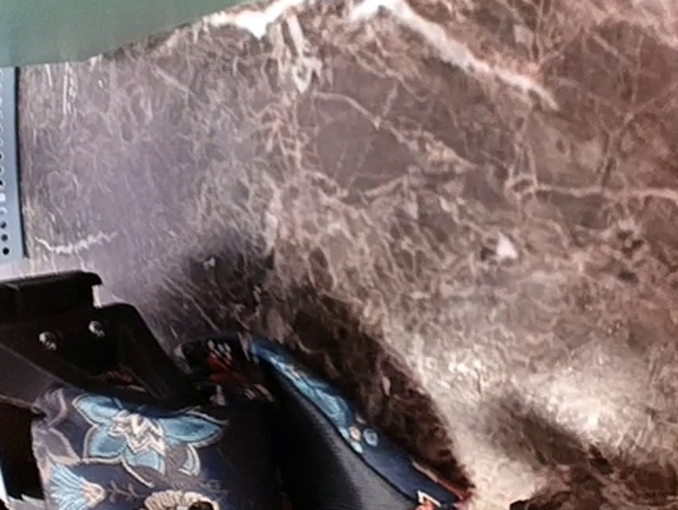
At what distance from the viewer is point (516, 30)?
0.267ft

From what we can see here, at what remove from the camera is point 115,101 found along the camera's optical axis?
0.761 ft

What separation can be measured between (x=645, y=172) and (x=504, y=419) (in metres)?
0.052

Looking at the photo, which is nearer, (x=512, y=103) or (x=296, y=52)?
(x=512, y=103)

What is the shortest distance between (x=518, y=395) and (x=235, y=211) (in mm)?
99

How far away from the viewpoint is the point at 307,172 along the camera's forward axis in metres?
0.128

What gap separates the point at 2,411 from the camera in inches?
6.01

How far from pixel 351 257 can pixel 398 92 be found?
3.8 centimetres

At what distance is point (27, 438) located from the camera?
0.521 feet

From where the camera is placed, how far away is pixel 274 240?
144 millimetres

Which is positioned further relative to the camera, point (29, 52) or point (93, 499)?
point (29, 52)

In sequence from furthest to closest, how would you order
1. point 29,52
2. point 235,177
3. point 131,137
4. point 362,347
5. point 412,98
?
point 131,137 → point 29,52 → point 235,177 → point 362,347 → point 412,98

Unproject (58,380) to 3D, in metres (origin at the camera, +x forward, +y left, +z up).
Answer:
(0.141, 0.083, -0.036)

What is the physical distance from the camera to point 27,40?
0.147m

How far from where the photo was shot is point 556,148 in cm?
8.0

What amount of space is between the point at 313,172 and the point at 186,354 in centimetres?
8.9

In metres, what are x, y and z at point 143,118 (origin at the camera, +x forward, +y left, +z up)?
(0.206, 0.080, 0.055)

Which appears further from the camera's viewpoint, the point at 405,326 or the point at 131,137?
the point at 131,137

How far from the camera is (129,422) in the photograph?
0.390 ft

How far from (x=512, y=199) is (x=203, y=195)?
113 mm

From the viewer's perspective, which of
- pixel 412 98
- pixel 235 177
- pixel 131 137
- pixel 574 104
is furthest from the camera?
pixel 131 137

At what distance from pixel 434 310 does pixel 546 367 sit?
0.026 m

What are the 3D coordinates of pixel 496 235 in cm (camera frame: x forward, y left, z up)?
(9.1, -2.7, 0.3)
